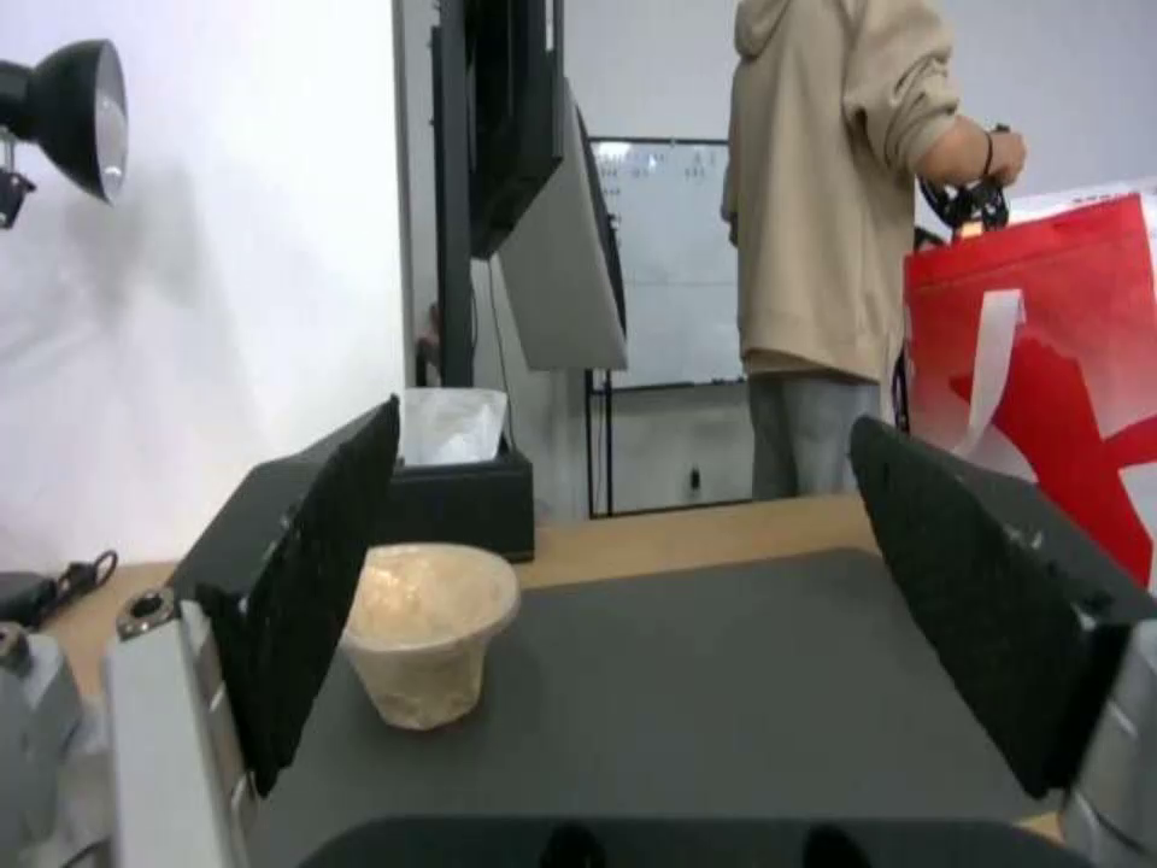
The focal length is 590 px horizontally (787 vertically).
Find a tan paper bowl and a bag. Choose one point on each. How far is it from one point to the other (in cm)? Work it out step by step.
Tan paper bowl: pixel (432, 604), depth ≈ 50.3 cm
Bag: pixel (1034, 315), depth ≈ 48.1 cm
Difference in the image plane ≈ 53.6 cm
Depth difference = 50.3 - 48.1 = 2.2 cm
Total distance = √(difference in the image plane² + depth difference²) = √(53.6² + 2.2²) = 53.6 cm
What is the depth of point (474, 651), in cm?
39.4
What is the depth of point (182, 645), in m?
0.069
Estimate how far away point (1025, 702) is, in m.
0.083
